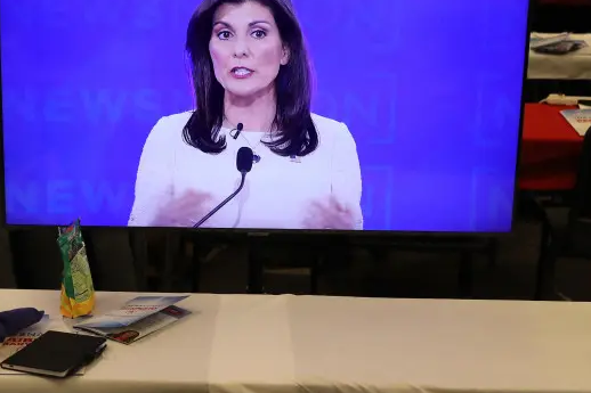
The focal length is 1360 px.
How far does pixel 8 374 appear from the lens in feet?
8.77

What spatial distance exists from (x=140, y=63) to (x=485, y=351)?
0.95 metres

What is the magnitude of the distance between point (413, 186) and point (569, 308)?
1.51ft

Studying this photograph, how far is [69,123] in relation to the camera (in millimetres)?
2955

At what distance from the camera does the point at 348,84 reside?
9.65 ft

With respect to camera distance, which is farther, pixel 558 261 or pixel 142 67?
pixel 558 261

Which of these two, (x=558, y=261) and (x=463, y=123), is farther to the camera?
(x=558, y=261)

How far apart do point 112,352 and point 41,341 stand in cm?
15

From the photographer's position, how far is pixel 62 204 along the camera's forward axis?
9.90ft

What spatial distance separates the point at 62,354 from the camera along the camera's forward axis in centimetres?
273

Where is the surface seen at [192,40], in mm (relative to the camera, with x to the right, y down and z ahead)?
(-220, -333, 2890)

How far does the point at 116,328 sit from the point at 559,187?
1.99 meters

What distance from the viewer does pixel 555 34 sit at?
6.00 metres

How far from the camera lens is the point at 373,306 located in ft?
10.2

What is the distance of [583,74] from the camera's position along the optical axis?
17.9 ft

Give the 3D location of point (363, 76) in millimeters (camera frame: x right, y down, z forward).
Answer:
(145, -258, 2941)

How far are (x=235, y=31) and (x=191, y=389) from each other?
0.77 metres

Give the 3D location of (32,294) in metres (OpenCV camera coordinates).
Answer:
(-0.60, 0.22, 3.09)

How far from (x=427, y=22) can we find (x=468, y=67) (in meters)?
0.13

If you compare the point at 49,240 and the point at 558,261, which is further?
the point at 558,261

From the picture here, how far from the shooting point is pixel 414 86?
2950 mm

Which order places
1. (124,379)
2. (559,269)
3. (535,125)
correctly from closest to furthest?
(124,379) < (535,125) < (559,269)

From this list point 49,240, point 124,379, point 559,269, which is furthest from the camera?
point 559,269
